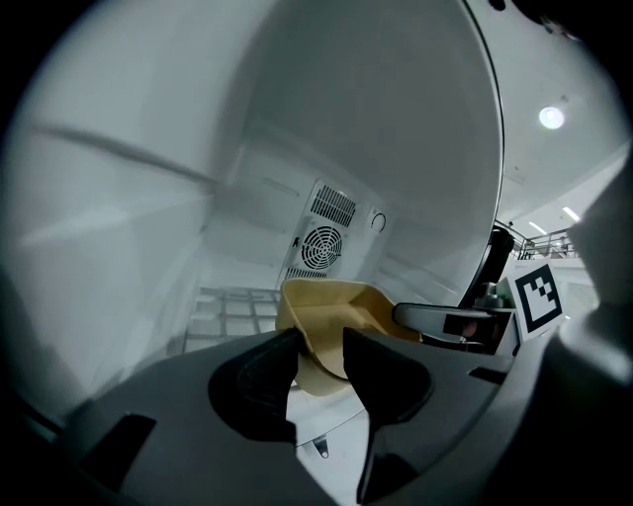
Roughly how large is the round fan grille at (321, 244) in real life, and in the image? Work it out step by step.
Real size ≈ 7.8 cm
Edge pixels: (321, 226), (321, 269)
Size in the image = 269 - 226 = 43 px
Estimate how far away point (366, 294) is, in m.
0.183
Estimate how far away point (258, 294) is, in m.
0.218
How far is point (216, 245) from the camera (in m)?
0.176
